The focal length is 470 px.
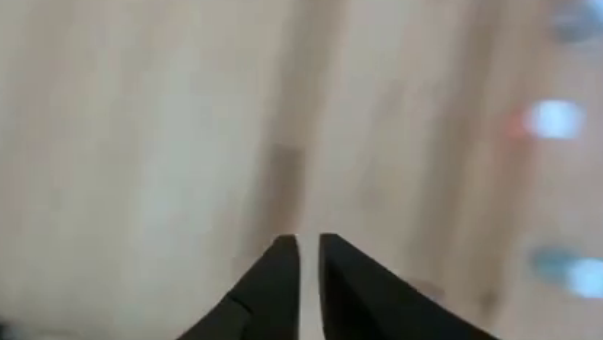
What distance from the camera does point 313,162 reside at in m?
0.39

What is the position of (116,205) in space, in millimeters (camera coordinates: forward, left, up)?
(385, 156, -30)

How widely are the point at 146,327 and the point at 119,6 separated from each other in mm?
272

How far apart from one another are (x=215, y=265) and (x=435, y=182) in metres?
0.19

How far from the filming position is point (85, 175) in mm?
383

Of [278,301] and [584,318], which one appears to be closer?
[278,301]

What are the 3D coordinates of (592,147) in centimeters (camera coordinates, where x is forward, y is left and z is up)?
(39.5, -23.2, 1.8)

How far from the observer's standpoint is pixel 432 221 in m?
0.39

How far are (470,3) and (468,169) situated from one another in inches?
5.31

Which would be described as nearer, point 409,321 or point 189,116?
point 409,321

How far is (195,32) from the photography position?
39.0 cm

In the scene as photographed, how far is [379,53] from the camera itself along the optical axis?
1.288 feet

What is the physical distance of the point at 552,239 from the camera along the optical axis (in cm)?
39.3

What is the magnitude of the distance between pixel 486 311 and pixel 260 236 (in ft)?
0.63

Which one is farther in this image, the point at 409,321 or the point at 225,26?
the point at 225,26

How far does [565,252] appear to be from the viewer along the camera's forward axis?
39.3cm

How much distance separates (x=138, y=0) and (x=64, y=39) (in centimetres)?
7.0

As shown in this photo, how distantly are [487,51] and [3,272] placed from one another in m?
0.41

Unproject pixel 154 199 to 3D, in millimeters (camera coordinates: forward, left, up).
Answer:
(387, 124, -25)

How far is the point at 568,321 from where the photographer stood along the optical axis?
0.39 m

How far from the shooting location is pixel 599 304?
393 millimetres
